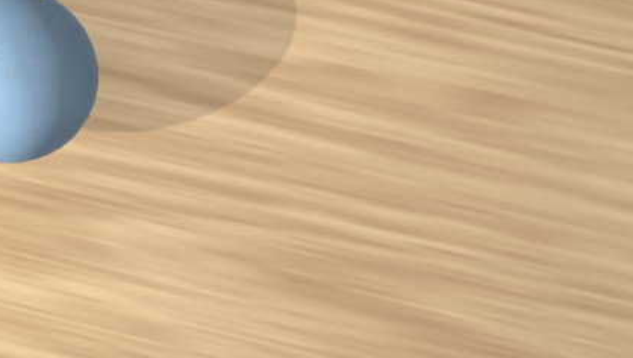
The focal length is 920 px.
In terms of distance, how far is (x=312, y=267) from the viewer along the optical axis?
243 mm

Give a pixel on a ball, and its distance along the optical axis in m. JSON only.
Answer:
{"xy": [6, 73], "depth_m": 0.201}

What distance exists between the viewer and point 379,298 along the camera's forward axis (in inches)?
9.54

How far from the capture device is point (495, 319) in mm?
240

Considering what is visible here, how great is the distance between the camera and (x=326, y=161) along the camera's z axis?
0.782 feet

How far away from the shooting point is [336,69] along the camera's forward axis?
0.234 m

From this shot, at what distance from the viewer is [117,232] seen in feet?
0.810
